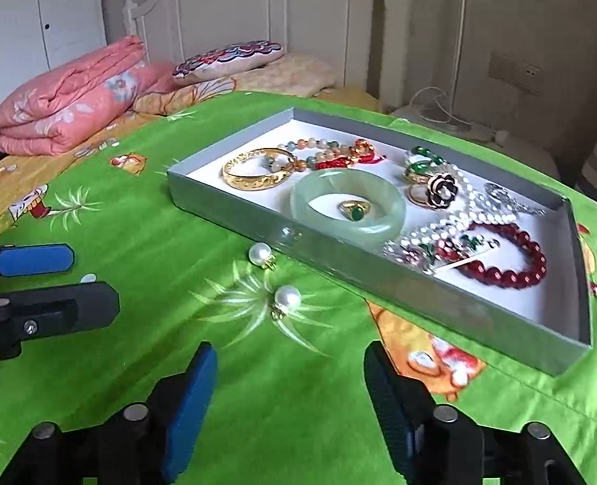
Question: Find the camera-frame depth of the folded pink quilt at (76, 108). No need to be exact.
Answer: 79 cm.

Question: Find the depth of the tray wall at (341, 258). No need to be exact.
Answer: 17 cm.

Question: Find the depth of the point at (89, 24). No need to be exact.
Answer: 148 cm.

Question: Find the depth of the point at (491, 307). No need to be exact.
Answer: 13 cm.

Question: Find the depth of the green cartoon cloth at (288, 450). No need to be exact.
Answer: 11 cm.

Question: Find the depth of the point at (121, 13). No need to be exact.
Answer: 144 cm.

